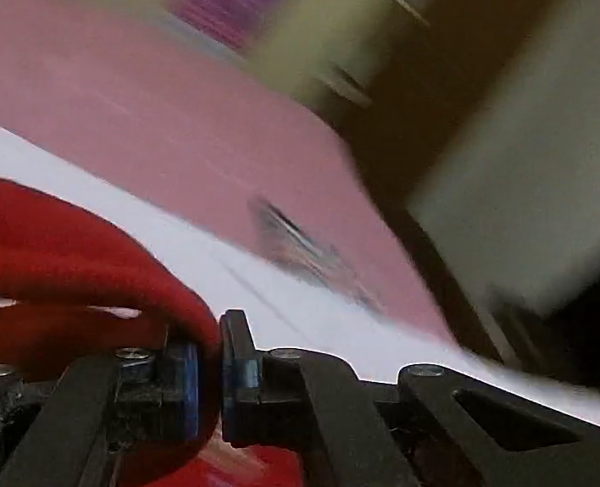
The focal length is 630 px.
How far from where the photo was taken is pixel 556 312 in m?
2.615

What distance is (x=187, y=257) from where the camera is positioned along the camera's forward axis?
458 millimetres

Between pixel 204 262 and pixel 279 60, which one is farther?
pixel 279 60

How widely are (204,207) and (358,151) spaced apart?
255.4cm

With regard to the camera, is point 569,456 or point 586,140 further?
point 586,140

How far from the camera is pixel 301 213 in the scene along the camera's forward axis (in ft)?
4.491

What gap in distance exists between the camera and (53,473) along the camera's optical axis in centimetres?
6.8

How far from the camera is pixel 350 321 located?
1.766ft

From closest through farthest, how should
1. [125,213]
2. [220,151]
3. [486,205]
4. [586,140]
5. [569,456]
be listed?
[569,456] < [125,213] < [220,151] < [586,140] < [486,205]

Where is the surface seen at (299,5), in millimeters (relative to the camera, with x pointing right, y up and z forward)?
(15, 1013, 2583)

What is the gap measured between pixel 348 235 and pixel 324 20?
1526mm

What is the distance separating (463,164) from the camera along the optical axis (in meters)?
3.798

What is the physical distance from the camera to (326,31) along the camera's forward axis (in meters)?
2.682

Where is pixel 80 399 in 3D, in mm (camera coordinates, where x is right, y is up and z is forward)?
(-31, -24, 87)

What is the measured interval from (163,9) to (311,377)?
2.611 meters

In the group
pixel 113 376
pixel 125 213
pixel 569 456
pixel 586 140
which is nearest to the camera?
pixel 569 456

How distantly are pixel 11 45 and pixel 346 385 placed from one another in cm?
140.5

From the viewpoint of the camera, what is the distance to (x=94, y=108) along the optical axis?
1194mm

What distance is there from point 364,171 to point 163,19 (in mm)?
1603

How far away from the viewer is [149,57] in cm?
165.9

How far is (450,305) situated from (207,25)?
1899mm

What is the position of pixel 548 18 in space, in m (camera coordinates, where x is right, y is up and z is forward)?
(1.507, 1.271, 3.371)

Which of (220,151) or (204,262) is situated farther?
(220,151)
